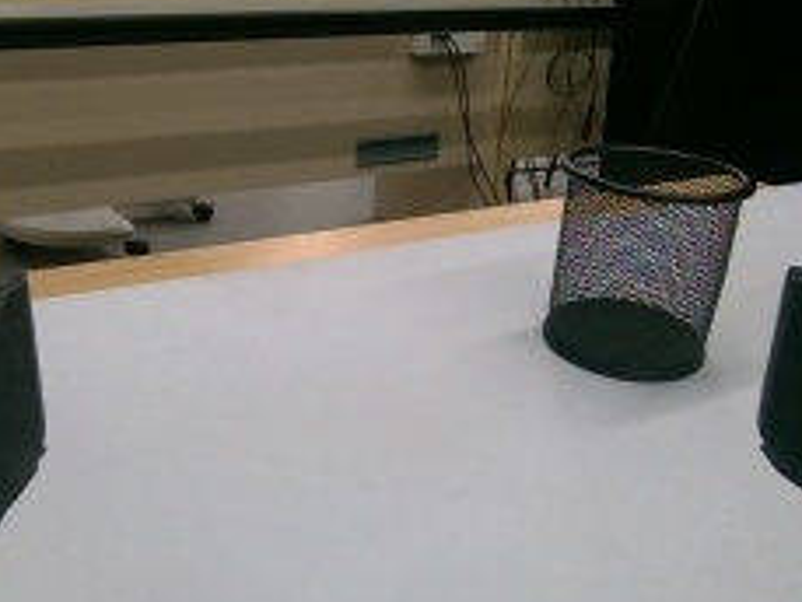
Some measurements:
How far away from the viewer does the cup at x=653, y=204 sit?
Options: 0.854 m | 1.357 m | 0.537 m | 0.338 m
0.338 m

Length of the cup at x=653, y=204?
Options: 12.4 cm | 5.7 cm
12.4 cm

